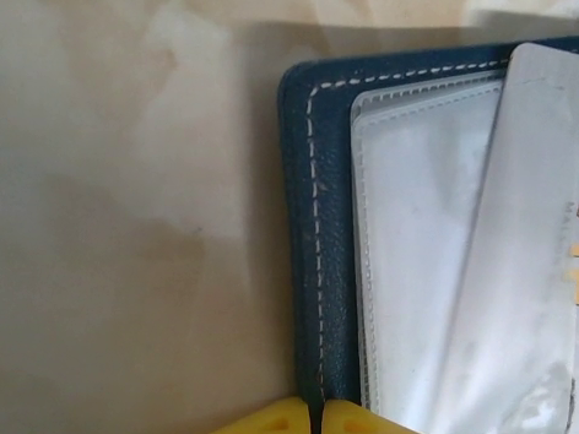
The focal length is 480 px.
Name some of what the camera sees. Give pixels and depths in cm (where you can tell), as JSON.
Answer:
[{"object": "white VIP card", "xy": [555, 259], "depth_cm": 9.7}, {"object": "clear sleeve", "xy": [420, 247]}]

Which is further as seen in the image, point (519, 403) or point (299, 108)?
point (519, 403)

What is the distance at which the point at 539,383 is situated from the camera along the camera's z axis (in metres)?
0.107

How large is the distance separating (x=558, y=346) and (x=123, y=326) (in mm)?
94

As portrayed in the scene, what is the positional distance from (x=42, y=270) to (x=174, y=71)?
0.102ft

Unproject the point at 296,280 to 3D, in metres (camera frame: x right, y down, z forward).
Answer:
(0.001, 0.011, 0.080)

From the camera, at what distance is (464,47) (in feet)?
0.266

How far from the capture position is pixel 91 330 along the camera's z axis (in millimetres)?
68

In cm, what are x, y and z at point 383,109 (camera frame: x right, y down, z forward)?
(1.4, -1.6, 7.4)

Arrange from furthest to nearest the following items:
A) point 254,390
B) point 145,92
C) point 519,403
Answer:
1. point 519,403
2. point 254,390
3. point 145,92

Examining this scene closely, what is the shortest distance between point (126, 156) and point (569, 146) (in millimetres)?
80

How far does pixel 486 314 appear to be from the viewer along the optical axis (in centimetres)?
9.4

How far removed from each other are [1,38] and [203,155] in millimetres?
26

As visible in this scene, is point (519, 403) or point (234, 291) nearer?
point (234, 291)

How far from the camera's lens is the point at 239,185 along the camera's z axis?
7.4 cm

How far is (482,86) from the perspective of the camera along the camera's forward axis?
8.3 cm

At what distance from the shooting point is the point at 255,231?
77 mm

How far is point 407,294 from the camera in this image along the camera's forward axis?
0.085 m
